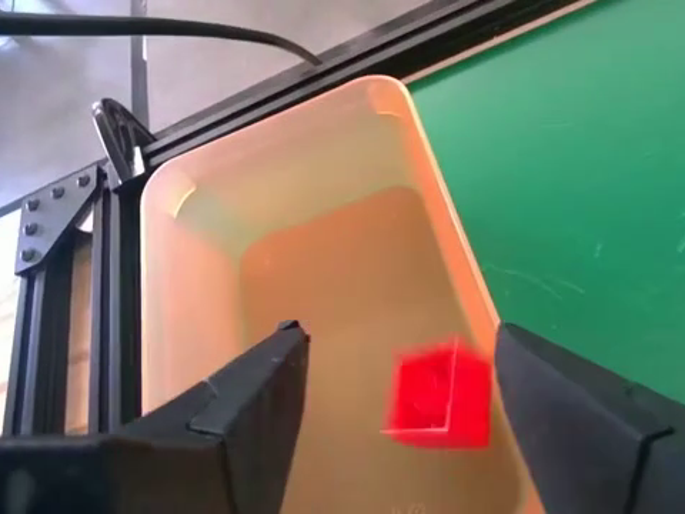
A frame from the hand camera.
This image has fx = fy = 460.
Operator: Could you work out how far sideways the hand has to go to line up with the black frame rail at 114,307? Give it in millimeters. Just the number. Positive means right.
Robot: -160
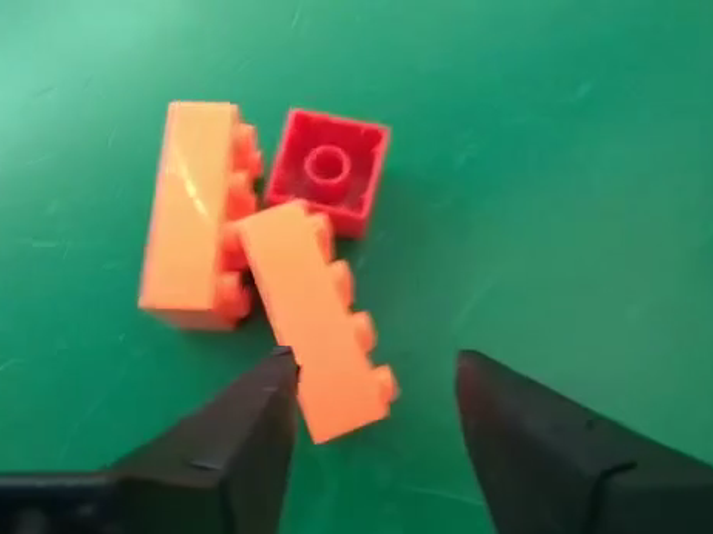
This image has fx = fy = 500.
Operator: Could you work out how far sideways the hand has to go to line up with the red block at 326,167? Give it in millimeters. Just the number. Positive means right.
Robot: -13
